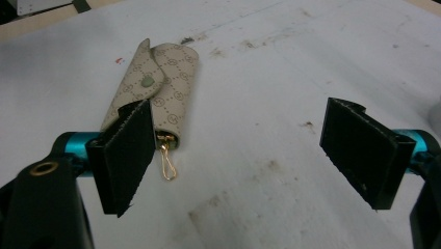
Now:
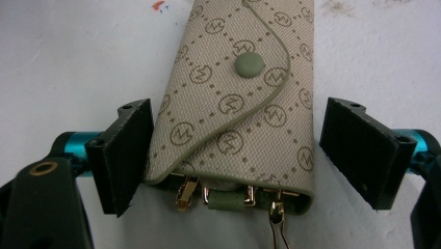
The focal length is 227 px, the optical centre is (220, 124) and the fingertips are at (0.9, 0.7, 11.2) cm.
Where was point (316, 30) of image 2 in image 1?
[204, 66]
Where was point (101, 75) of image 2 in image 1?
[84, 98]
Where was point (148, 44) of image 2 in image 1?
[111, 81]
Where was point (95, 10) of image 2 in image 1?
[82, 65]
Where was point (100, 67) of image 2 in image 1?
[84, 95]
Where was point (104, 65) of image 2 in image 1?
[86, 93]
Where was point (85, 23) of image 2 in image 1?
[76, 72]
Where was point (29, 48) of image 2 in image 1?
[45, 88]
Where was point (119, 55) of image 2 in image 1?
[94, 88]
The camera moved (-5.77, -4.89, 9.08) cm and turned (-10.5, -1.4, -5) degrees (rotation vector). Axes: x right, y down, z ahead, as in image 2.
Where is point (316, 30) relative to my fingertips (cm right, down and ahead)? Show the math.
Same point in image 1: (204, 66)
Lens distortion: small
With the camera's turn undone = (204, 66) rotated by (10.5, 1.4, 5) degrees = (216, 18)
Disparity in x = 216 − 316 = -100 px
Pixels from centre = 216 − 220 = -4 px
Depth = (focal length × move right − pixels from centre × move ahead) / disparity = (227 × (-5.77) − (-4) × 9.08) / (-100) = (-1309.79 − (-36.32)) / (-100) = -1273.47 / (-100) = 12.7 cm
Right of the camera = (x − centre x) × depth / focal length = (316 − 220) × 12.7 / 227 = 5.4 cm
Down from the camera = (y − centre y) × depth / focal length = (30 − 124) × 12.7 / 227 = -5.3 cm
From the fingertips = (right, down, depth) − fingertips = (5.4, -5.3, 12.7) − (0.9, 0.7, 11.2) = (4.5, -6.0, 1.5) cm
If I closed now, would that point be between the fingertips? no
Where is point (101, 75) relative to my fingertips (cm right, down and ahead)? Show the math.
Same point in image 1: (84, 98)
Lens distortion: small
With the camera's turn undone = (84, 98) rotated by (10.5, 1.4, 5) degrees = (90, 43)
Disparity in y = 43 − 75 = -32 px
Pixels from centre = 43 − 124 = -81 px
Depth = (focal length × move down − pixels from centre × move ahead) / disparity = (227 × (-4.89) − (-81) × 9.08) / (-32) = (-1110.03 − (-735.48)) / (-32) = -374.55 / (-32) = 11.7 cm
Right of the camera = (x − centre x) × depth / focal length = (101 − 220) × 11.7 / 227 = -6.1 cm
Down from the camera = (y − centre y) × depth / focal length = (75 − 124) × 11.7 / 227 = -2.5 cm
From the fingertips = (right, down, depth) − fingertips = (-6.1, -2.5, 11.7) − (0.9, 0.7, 11.2) = (-7.0, -3.2, 0.5) cm
If I closed now, would that point be between the fingertips? no
